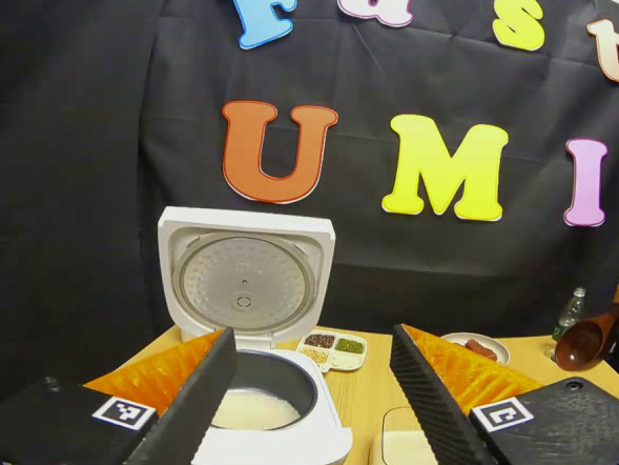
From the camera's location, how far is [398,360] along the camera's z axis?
140 mm

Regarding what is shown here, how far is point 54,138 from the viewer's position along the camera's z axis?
24.05 inches

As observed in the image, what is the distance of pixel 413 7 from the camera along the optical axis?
2.355 ft

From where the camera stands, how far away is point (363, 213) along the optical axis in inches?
35.12

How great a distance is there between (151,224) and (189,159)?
252 millimetres

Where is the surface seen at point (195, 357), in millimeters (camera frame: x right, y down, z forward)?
(-45, 57, 120)

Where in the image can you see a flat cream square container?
(405, 458)

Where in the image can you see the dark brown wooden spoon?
[602, 329]

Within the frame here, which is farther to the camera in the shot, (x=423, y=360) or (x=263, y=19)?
(x=263, y=19)

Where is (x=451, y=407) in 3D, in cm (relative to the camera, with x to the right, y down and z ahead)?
(4.0, 6.1, 8.1)

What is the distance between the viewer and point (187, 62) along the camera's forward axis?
0.815 m

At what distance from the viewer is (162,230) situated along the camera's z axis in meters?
0.394

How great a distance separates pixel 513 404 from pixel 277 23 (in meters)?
1.028

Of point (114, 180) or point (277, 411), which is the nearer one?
point (277, 411)

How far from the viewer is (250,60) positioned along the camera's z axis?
2.686 feet

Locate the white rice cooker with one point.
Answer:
(261, 435)

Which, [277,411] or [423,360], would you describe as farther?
[277,411]

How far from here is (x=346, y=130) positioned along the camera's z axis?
2.786ft

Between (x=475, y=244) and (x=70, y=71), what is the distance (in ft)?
3.950

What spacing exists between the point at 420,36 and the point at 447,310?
2.969 ft
